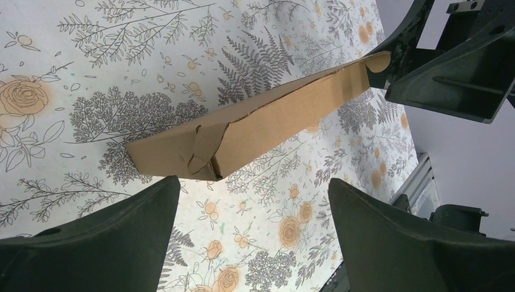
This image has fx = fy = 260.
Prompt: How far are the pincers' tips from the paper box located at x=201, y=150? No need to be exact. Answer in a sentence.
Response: The gap from the gripper tips to the paper box is around 0.04 m.

